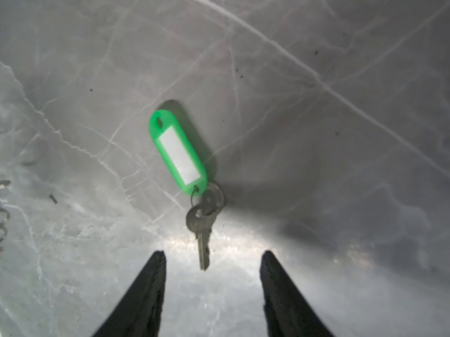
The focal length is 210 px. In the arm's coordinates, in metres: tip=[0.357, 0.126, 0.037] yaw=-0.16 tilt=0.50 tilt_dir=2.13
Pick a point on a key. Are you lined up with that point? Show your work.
Key: pixel (201, 216)
Spot straight below the gripper: (222, 235)
Offset right in the image ≈ -0.012 m
Offset up in the image ≈ 0.009 m
Image right, in the arm's axes = (cos(yaw), sin(yaw)) = (cos(-0.16), sin(-0.16)) = (0.987, -0.159)
Image up, in the arm's axes = (-sin(yaw), cos(yaw)) = (0.159, 0.987)
Move = offset right × image right + offset up × image up = -0.012 × (0.987, -0.159) + 0.009 × (0.159, 0.987) = (-0.010, 0.011) m
Target = tip + move = (0.357, 0.126) + (-0.010, 0.011) = (0.347, 0.137) m
Distance to move = √((-0.010)² + 0.011²) = 0.015 m
Lined up (within 0.02 m)? 0.015 < 0.02, so yes
